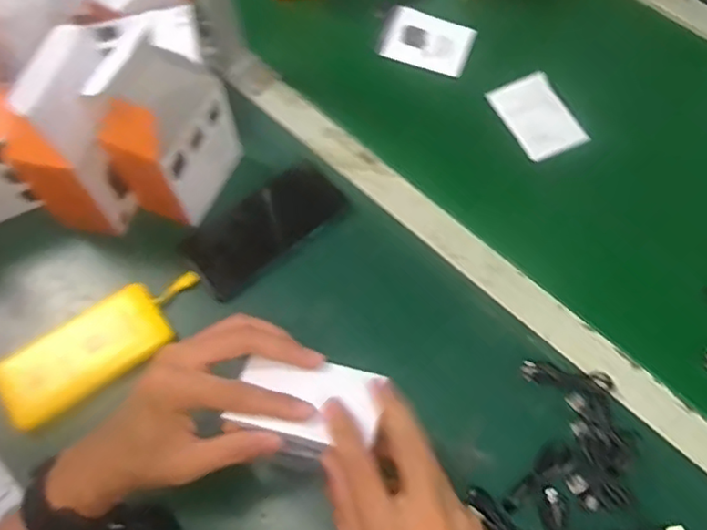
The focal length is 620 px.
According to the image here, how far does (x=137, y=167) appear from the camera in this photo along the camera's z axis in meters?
0.533

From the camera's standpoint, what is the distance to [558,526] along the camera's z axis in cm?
47.0

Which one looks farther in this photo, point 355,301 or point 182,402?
point 355,301

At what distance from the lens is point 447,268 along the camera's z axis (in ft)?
1.865

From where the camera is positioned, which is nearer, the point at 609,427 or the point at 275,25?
the point at 609,427

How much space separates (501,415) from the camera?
1.697 feet

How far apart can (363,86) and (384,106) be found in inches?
1.46

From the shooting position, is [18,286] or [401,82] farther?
[401,82]

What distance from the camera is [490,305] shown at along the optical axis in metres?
0.551

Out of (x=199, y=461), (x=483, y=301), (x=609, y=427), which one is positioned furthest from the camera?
(x=483, y=301)

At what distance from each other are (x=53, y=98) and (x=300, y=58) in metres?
0.366

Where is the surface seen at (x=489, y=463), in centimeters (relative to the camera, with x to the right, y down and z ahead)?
(11.2, 16.3, 50.3)

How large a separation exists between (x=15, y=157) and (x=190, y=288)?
0.174m

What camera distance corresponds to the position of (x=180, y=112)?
0.530m

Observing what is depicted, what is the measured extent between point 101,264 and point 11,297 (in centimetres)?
8.2

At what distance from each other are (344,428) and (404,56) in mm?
471

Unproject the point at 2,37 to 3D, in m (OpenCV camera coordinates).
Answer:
(-0.336, -0.218, 0.608)

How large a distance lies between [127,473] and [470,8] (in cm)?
65.7

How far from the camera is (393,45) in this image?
0.699m

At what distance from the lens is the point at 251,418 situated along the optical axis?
0.389 m

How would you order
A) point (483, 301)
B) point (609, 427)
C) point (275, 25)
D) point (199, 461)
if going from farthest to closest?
point (275, 25) > point (483, 301) > point (609, 427) > point (199, 461)

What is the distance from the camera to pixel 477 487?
489mm

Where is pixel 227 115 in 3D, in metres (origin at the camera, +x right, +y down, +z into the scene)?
(-0.115, -0.137, 0.570)
